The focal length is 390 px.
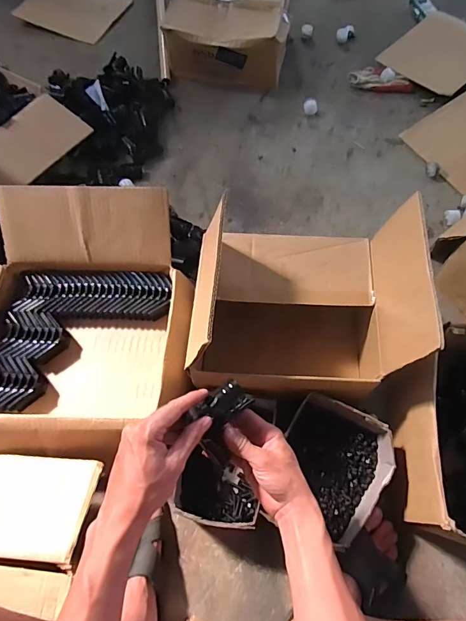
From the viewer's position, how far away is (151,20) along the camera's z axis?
4.240ft

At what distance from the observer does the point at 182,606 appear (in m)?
0.594

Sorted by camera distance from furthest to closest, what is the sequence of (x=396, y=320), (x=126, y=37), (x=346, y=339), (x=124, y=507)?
1. (x=126, y=37)
2. (x=346, y=339)
3. (x=396, y=320)
4. (x=124, y=507)

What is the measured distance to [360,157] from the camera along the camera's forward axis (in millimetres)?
994

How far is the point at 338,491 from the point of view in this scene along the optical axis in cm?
63.7

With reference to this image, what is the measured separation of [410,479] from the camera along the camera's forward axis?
590mm

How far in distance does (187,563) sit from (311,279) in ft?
1.688

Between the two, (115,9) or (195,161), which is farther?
(115,9)

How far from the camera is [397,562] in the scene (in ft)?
1.896

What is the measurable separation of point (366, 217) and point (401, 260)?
35.0 cm

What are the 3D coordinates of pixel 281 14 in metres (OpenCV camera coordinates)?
(0.134, -0.811, 1.072)

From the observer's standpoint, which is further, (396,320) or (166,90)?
(166,90)

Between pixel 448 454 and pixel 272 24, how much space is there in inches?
44.18

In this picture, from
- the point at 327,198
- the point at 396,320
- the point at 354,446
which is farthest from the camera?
the point at 327,198

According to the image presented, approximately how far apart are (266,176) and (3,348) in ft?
2.279

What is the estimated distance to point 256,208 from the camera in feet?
3.070

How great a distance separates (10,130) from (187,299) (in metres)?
0.566

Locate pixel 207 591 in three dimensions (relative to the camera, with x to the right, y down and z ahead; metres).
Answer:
(-0.040, 0.442, 0.602)

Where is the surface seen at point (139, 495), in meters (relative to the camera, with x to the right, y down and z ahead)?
(-0.088, 0.177, 0.370)

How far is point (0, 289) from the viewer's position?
722mm

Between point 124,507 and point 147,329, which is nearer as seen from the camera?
point 124,507

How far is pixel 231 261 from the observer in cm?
70.5

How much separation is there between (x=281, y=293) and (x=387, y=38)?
40.17 inches
